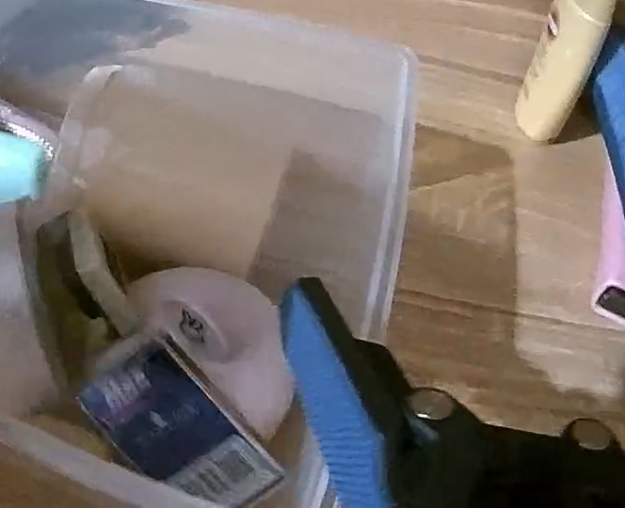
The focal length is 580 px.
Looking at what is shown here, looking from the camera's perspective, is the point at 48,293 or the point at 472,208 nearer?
the point at 48,293

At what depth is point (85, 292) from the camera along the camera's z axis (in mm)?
139

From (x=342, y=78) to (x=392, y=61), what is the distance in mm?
21

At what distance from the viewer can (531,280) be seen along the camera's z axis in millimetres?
240

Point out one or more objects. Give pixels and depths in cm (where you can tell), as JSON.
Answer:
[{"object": "white tape roll", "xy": [227, 322], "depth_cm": 15.1}, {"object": "cream bottle", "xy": [566, 39], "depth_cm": 24.5}, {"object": "clear plastic bin", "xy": [401, 124]}, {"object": "blue box", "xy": [180, 416], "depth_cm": 13.5}]

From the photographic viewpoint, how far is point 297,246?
0.759ft

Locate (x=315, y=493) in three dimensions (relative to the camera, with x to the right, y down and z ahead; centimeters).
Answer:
(0.3, 4.5, 10.5)

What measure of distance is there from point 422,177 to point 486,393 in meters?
0.106

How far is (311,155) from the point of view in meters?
0.239

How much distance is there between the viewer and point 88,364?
0.459ft

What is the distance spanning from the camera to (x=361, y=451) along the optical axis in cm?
8.3

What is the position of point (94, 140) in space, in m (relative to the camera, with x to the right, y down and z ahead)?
(-0.063, -0.032, 0.157)

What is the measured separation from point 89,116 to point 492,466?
0.458 ft

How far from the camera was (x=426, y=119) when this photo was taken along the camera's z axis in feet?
0.960

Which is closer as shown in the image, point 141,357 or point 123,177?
point 141,357

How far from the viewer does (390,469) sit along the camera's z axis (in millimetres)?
77

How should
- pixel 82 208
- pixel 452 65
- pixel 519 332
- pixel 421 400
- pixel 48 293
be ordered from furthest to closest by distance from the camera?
pixel 452 65
pixel 519 332
pixel 82 208
pixel 48 293
pixel 421 400

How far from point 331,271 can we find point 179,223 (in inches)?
3.04
